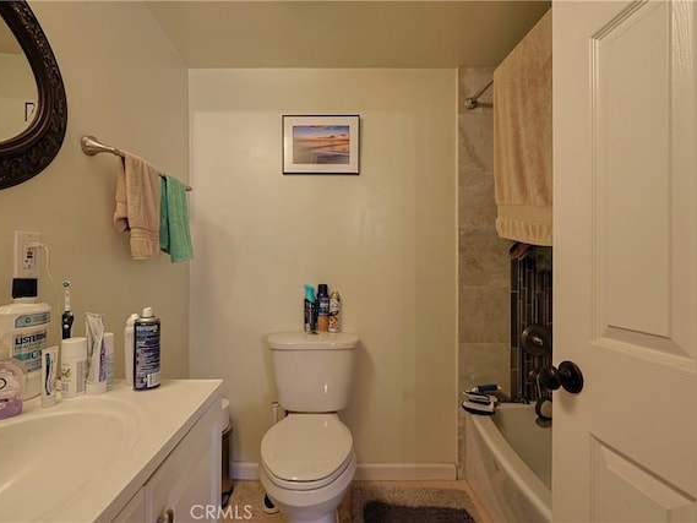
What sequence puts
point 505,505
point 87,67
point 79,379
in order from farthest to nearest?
point 505,505, point 87,67, point 79,379

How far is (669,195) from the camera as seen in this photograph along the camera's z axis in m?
0.52

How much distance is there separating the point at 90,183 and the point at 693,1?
1.37 meters

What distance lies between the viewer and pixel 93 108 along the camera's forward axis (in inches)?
38.4

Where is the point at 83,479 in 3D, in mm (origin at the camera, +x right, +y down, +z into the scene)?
(-433, 356, 520)

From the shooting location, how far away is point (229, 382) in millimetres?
1676

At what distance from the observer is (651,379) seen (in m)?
0.55

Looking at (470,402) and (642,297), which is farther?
(470,402)

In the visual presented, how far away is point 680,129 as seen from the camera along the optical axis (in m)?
0.51

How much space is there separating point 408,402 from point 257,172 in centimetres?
142

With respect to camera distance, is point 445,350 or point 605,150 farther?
point 445,350

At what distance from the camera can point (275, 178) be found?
1.69 m

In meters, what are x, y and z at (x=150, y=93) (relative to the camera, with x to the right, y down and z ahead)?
(-0.81, -0.68, 1.30)

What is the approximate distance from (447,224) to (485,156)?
392 mm

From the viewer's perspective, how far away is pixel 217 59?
1595 mm

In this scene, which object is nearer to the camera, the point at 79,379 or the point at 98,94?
the point at 79,379

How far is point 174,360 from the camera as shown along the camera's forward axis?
1.49 metres

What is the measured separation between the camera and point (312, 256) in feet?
5.57

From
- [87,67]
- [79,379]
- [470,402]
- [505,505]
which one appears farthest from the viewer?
[470,402]

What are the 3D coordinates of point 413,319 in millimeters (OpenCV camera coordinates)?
(333, 298, 1712)

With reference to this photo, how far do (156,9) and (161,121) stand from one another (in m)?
0.42

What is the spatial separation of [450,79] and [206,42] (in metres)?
1.20

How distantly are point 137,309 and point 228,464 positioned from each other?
0.90 meters
